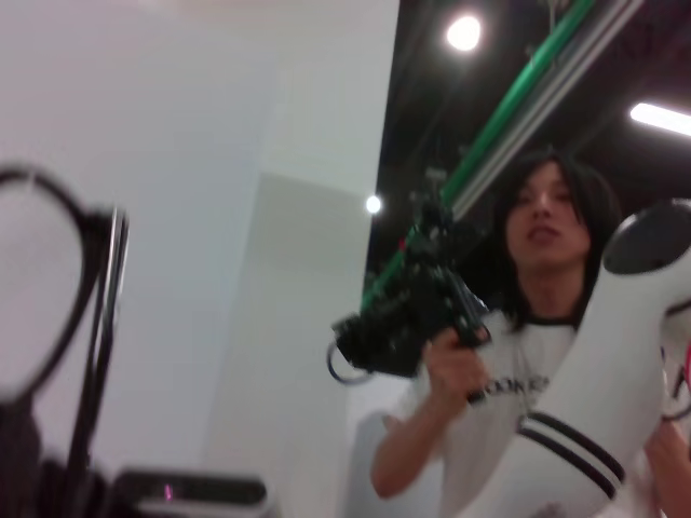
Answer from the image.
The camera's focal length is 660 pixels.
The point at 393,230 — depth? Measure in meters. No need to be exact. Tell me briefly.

The distance from the camera to the point at 393,230 is 6.00 m.

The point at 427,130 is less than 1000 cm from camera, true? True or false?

true

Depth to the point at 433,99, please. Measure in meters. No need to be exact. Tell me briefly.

The camera sees the point at 433,99 at a depth of 4.32 m.

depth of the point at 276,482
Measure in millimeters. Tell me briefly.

Seen from the camera, the point at 276,482 lies at a depth of 1712 mm.

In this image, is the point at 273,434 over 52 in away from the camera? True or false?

true

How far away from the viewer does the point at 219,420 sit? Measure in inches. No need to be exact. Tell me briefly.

The camera is separated from the point at 219,420 by 68 in.

